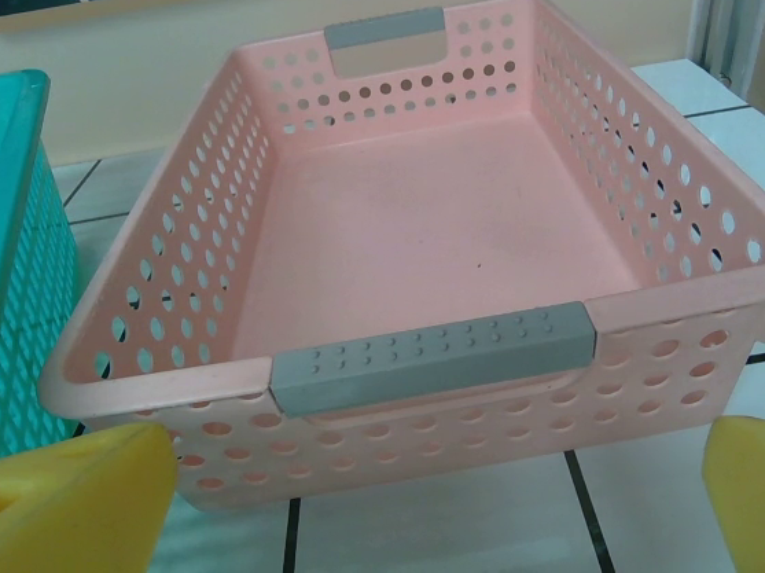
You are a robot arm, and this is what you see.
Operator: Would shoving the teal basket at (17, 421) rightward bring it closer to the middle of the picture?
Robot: yes
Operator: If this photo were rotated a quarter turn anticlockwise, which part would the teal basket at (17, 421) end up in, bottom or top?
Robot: bottom
